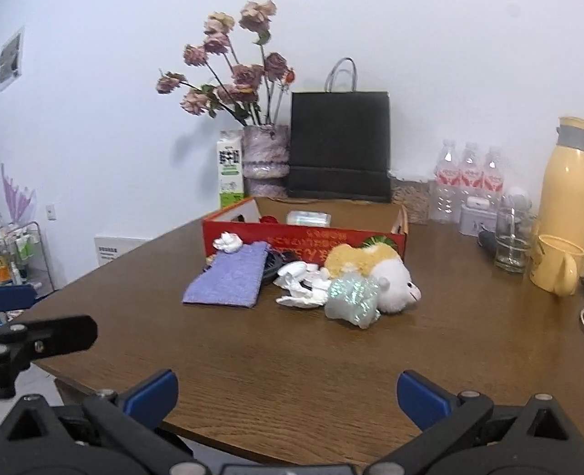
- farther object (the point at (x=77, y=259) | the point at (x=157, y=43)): the point at (x=77, y=259)
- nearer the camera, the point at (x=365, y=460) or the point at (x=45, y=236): the point at (x=365, y=460)
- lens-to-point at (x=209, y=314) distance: 0.402 m
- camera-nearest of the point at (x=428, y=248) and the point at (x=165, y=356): the point at (x=165, y=356)
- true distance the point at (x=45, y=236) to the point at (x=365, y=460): 2.008 m
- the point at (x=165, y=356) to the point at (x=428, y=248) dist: 0.522 m
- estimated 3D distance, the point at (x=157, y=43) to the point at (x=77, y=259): 1.126 m
